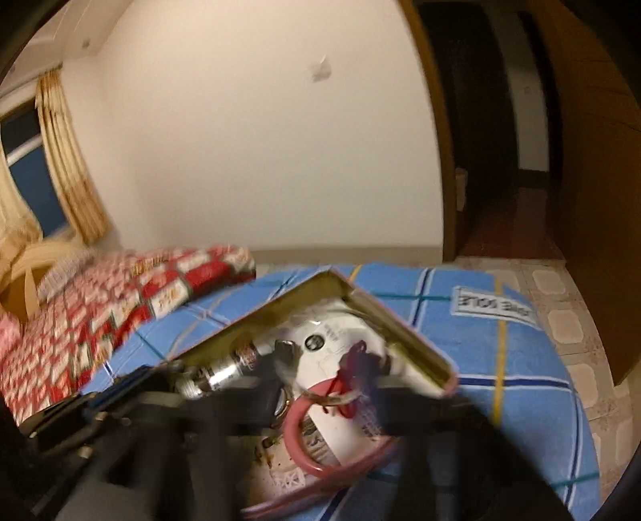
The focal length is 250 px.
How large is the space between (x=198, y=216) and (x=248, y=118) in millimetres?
855

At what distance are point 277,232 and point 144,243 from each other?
145.9cm

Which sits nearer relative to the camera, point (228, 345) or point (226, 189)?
point (228, 345)

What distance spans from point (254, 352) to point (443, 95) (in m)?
1.102

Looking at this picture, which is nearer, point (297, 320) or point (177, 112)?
point (297, 320)

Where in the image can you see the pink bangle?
(295, 433)

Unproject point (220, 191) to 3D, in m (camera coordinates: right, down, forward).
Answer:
(-0.586, -0.520, 1.421)

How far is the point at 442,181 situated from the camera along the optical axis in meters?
0.938

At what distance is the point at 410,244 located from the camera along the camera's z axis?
1.200 meters

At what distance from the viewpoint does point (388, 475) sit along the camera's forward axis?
0.107m

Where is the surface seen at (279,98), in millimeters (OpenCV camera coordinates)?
(-162, -838, 952)

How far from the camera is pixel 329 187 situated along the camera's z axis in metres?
1.171

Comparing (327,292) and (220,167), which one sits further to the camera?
(220,167)

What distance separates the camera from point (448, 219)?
1035 millimetres

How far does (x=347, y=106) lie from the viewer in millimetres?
885

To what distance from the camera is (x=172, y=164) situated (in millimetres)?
1405

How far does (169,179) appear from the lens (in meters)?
1.504

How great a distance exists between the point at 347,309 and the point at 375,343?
5.2 centimetres
